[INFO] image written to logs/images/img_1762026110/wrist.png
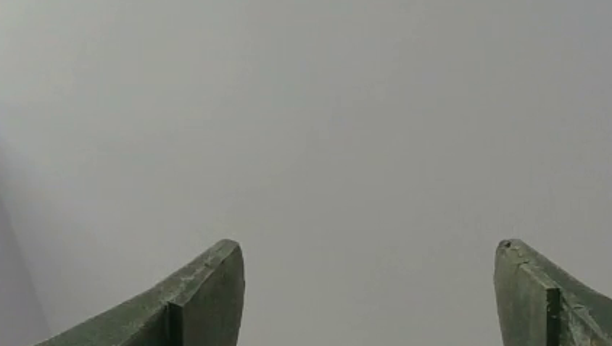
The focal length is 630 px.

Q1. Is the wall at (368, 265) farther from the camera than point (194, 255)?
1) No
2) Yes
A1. 1) No

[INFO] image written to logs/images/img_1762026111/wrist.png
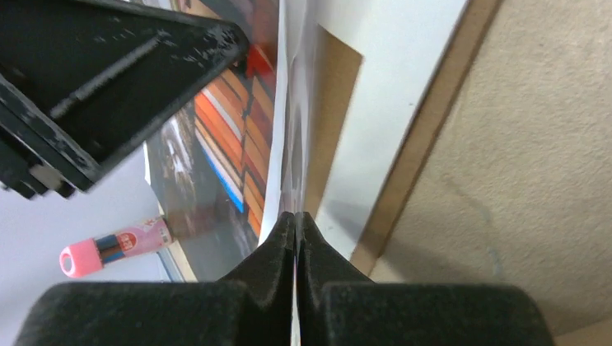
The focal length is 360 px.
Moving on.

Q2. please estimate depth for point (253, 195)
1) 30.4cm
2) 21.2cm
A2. 2) 21.2cm

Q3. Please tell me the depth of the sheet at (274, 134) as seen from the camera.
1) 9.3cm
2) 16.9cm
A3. 2) 16.9cm

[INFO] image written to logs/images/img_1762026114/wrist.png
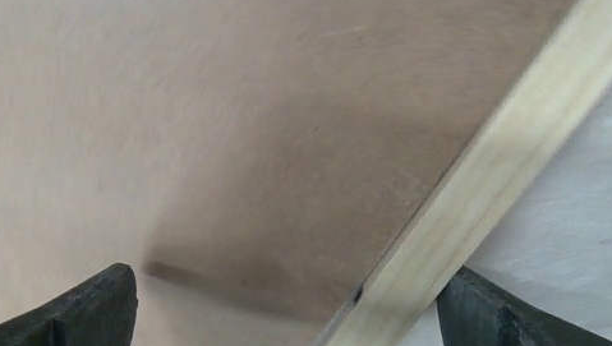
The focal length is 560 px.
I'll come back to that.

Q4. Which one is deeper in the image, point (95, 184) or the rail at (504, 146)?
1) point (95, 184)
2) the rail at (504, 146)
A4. 1) point (95, 184)

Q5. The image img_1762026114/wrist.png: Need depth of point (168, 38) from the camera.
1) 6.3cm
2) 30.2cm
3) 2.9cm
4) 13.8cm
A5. 4) 13.8cm

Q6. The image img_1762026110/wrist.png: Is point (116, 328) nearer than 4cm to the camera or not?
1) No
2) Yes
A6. 1) No

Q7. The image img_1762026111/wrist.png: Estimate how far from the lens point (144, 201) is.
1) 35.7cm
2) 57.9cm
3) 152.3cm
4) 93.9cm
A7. 2) 57.9cm

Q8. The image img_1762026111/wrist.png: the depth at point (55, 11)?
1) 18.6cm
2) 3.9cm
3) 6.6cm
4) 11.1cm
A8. 4) 11.1cm

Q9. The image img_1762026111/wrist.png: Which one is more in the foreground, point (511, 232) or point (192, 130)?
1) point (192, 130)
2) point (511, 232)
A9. 2) point (511, 232)

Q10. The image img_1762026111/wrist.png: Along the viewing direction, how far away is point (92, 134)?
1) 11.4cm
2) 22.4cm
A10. 1) 11.4cm

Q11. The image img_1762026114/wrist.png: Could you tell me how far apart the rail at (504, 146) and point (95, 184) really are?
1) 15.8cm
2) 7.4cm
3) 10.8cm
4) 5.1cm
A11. 3) 10.8cm

